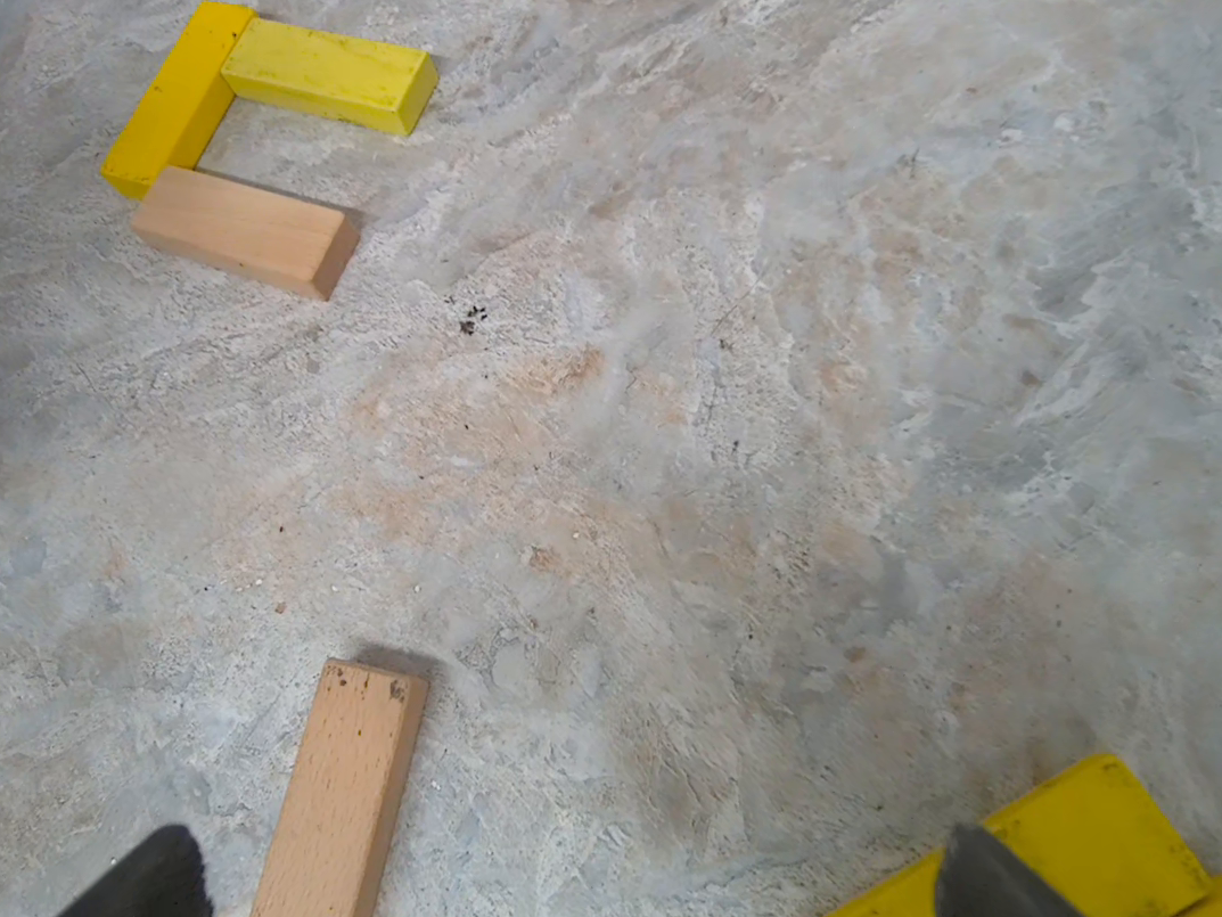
Can you tell whether the yellow bar at <367, 83> is broader than 2 centimeters? Answer in JSON. -> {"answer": true}
I'd like the distance from the camera to the yellow bar at <367, 83>. Report lengths in centimeters. Answer in JSON. -> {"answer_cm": 30.6}
